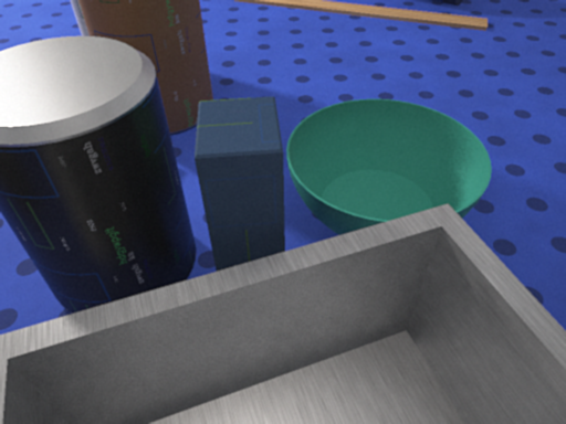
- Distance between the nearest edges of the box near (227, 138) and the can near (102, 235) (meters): 0.020
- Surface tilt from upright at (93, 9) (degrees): 0
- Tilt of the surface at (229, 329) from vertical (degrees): 0
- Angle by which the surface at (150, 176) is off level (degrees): 90
